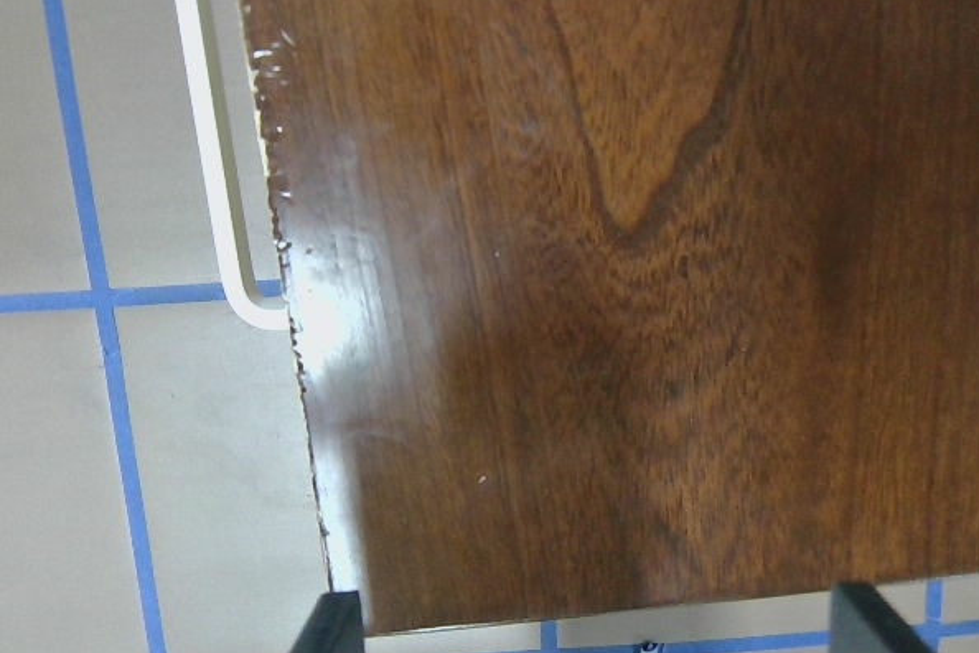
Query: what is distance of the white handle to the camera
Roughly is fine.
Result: 27 centimetres.
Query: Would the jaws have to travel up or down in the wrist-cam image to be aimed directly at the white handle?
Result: Up.
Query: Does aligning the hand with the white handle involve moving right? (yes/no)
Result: No.
